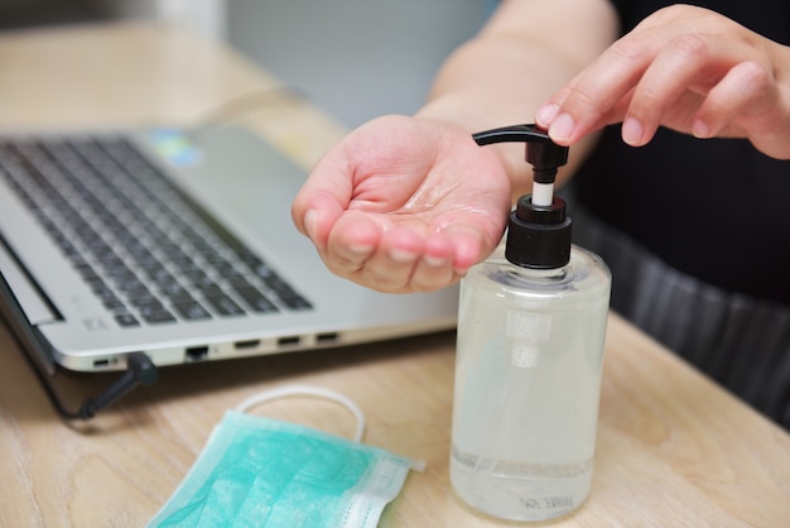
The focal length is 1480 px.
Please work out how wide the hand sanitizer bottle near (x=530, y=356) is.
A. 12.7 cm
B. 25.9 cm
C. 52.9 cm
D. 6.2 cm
D.
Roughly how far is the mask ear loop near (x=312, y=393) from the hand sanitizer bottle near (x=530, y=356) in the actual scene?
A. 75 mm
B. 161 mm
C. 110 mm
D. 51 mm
B.
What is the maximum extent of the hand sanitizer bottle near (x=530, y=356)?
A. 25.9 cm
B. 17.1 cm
B.
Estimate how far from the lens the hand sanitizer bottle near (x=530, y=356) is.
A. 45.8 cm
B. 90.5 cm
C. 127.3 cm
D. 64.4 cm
D.
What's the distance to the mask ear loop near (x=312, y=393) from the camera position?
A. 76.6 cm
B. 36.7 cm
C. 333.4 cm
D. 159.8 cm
A.
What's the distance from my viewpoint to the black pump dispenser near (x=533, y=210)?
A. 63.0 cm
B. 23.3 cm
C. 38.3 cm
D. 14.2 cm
A.
